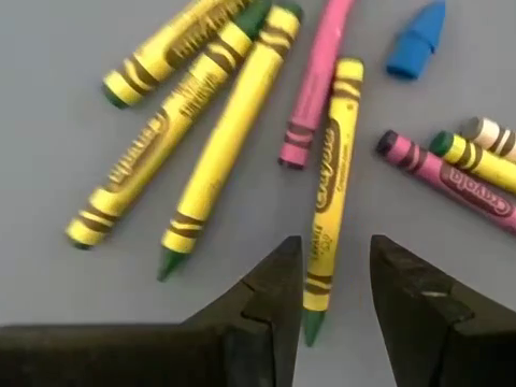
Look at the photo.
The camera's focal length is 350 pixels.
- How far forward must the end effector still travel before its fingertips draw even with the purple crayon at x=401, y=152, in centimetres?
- 0.8 centimetres
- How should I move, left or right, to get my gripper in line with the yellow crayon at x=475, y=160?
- right
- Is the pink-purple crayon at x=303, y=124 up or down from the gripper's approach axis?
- up
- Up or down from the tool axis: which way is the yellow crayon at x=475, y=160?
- up
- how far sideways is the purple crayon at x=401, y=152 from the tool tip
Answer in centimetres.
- right 1.8 centimetres
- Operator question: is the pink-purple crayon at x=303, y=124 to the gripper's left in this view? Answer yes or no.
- yes
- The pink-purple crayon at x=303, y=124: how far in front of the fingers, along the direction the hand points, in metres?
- 0.007 metres
